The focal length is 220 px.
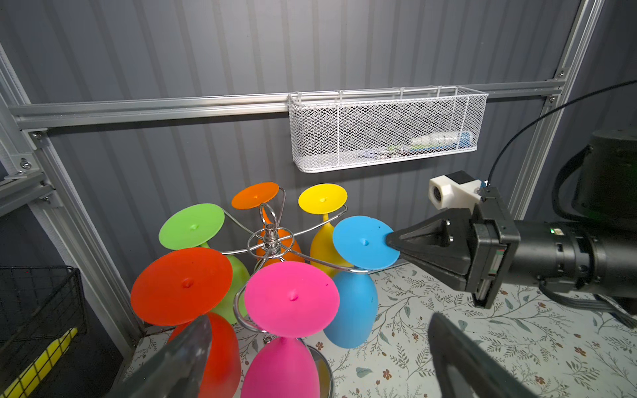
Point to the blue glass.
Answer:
(358, 307)

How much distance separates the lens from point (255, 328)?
0.528 feet

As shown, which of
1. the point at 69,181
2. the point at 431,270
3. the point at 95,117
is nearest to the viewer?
the point at 431,270

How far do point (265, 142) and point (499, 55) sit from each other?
605 millimetres

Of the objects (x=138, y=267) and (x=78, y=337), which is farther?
(x=138, y=267)

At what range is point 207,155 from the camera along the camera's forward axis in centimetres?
45.6

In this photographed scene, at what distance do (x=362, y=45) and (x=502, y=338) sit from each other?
653 mm

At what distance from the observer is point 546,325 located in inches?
19.76

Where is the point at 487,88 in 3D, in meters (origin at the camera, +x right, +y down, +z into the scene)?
(0.421, -0.260, 0.557)

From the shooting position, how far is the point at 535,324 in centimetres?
50.5

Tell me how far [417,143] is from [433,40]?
0.239 metres

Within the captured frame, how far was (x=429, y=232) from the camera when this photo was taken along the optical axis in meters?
0.247

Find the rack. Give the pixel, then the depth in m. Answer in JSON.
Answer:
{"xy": [272, 237], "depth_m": 0.272}

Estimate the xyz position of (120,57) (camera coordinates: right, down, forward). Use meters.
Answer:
(-0.325, -0.217, 0.365)

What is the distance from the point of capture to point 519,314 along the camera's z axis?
528 mm

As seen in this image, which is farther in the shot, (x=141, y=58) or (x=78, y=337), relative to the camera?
(x=141, y=58)

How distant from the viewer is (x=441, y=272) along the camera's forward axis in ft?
0.712

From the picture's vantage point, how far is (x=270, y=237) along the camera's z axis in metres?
0.272

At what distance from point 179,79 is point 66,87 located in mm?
166
